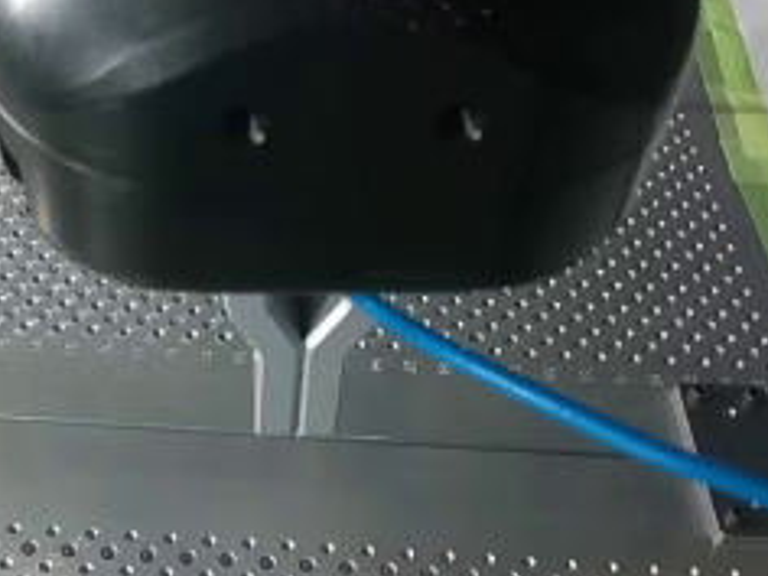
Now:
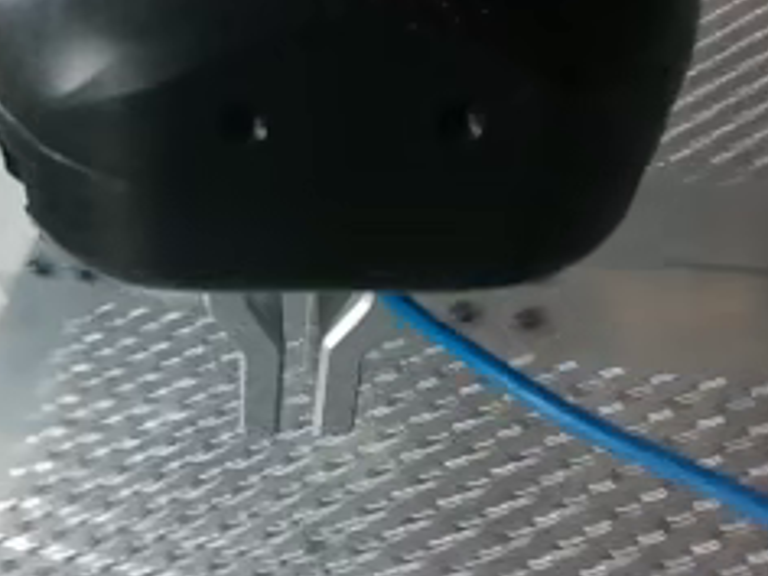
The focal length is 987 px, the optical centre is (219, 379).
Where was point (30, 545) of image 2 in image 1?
out of view
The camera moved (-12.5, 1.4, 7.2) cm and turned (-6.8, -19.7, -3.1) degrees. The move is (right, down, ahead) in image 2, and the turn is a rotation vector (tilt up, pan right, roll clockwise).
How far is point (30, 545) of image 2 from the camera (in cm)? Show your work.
In image 1: out of view, so can't triangulate
Depth by eye ≈ 47.0 cm
